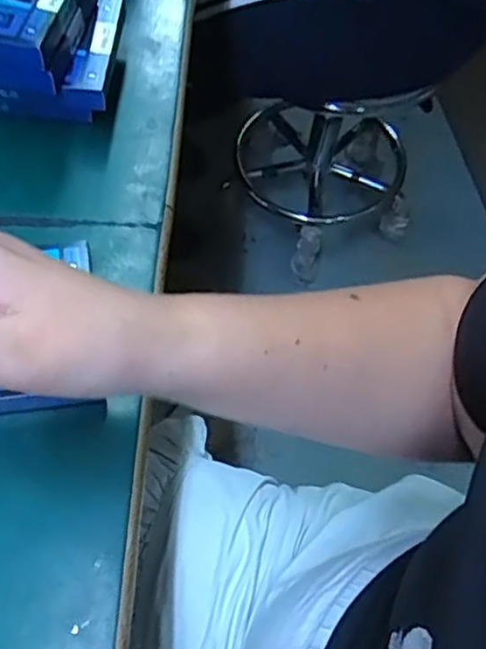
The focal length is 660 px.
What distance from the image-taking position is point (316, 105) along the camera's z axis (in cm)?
108.6

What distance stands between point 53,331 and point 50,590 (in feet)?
0.44

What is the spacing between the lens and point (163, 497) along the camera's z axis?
464 mm

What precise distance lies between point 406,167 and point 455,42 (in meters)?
0.32

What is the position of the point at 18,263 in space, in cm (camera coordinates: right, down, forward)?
(-8.5, -2.2, 24.6)

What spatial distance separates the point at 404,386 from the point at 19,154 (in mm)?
286

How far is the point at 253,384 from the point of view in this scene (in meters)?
0.30

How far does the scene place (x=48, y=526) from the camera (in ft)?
1.01

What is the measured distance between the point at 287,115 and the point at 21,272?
121.2 cm

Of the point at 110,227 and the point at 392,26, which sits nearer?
the point at 110,227

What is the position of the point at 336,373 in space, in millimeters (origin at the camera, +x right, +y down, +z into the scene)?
(41, 24, 311)

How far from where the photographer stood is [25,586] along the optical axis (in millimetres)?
292

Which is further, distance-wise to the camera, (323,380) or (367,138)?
(367,138)

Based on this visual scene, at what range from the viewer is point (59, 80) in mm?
415

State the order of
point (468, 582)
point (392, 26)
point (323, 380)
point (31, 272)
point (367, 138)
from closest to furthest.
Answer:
point (468, 582)
point (31, 272)
point (323, 380)
point (392, 26)
point (367, 138)

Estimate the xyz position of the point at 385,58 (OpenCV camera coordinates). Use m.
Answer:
(0.188, -0.355, 0.990)

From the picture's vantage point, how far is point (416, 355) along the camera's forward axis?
1.053 feet

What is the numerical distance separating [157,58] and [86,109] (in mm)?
84

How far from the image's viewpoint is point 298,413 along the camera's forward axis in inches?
12.78

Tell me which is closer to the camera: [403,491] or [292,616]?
[292,616]

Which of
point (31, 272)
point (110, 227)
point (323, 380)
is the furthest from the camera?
point (110, 227)

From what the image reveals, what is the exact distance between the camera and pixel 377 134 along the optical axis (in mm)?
1423

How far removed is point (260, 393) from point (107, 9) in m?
0.30
